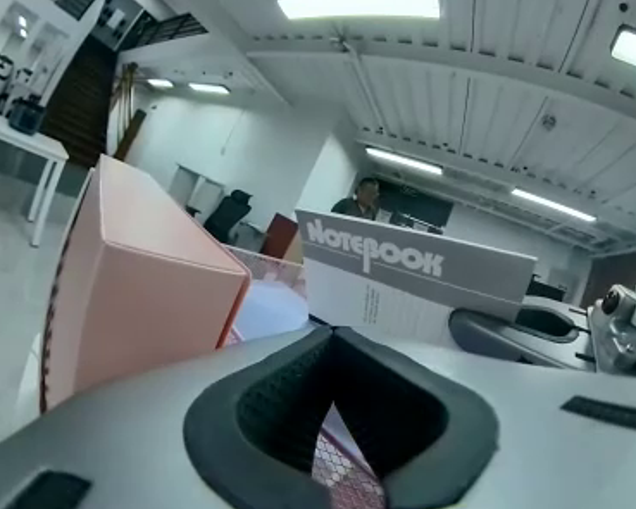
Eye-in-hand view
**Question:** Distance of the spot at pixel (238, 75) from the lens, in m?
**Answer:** 3.480

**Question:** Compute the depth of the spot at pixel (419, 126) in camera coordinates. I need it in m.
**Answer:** 3.043

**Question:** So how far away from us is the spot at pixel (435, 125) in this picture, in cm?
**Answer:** 283.3

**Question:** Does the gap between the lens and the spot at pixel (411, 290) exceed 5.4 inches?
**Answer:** yes

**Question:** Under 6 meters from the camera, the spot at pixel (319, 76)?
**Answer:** yes

